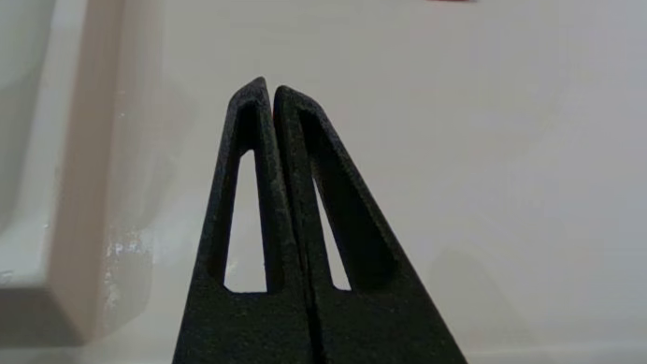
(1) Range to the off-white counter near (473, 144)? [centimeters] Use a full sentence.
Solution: The off-white counter near (473, 144) has a depth from the camera of 29.6 centimeters.
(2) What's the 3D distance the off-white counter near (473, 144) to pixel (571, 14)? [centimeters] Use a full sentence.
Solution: The actual distance between the off-white counter near (473, 144) and pixel (571, 14) is close to 11.2 centimeters.
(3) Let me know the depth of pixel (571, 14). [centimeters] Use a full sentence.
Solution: From the viewpoint of this photo, pixel (571, 14) is 34.6 centimeters away.
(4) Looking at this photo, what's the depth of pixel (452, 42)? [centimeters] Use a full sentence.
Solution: Pixel (452, 42) lies at roughly 32.7 centimeters from the camera.
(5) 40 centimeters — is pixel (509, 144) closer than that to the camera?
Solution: yep
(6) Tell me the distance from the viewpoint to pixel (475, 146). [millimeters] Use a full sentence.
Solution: The camera sees pixel (475, 146) at a depth of 296 millimeters.
